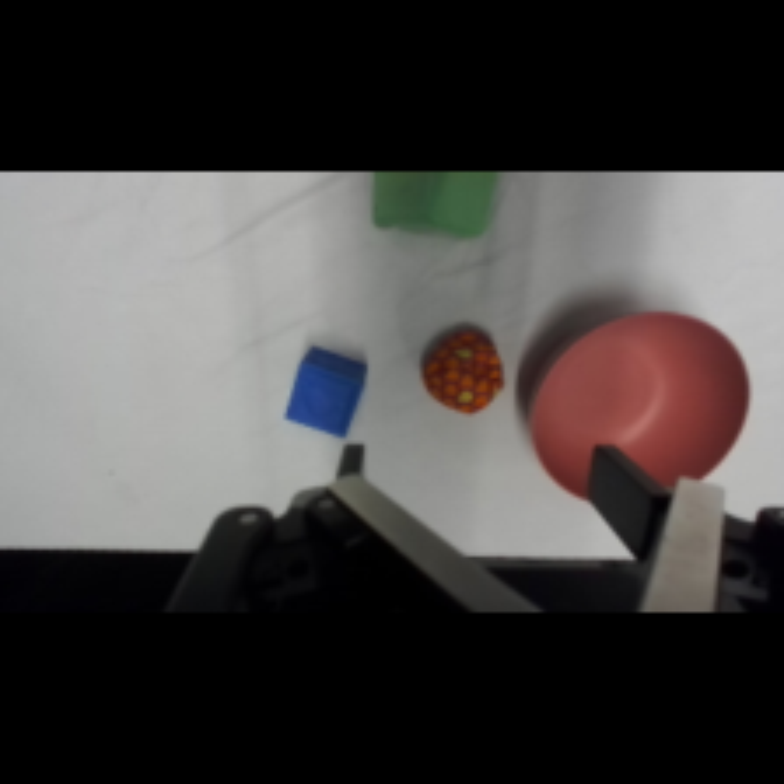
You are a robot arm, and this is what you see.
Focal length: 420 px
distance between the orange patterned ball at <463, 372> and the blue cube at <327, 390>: 5 in
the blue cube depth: 14 in
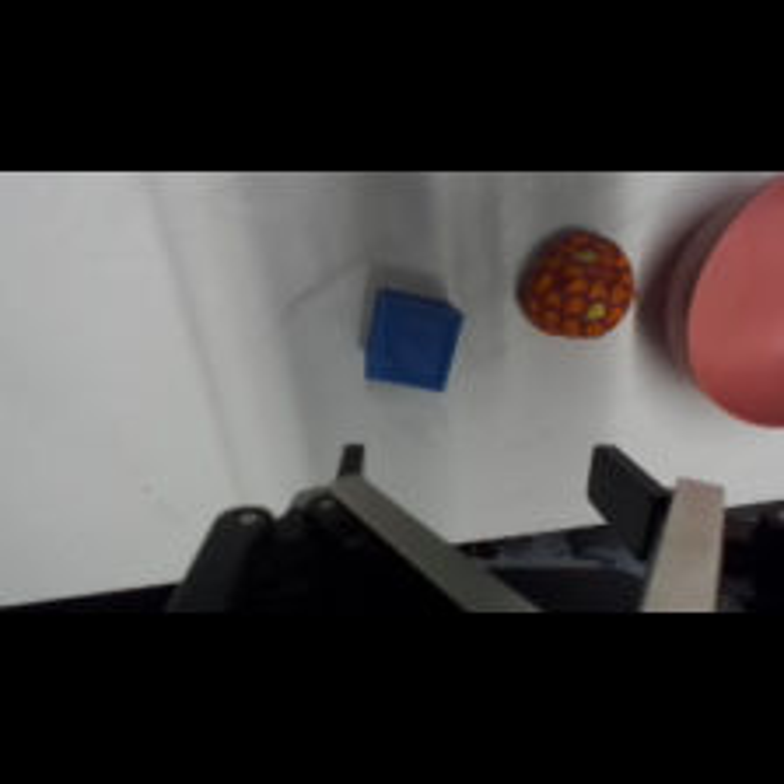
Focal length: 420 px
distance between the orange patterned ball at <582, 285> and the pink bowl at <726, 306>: 6 in
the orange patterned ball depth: 11 in
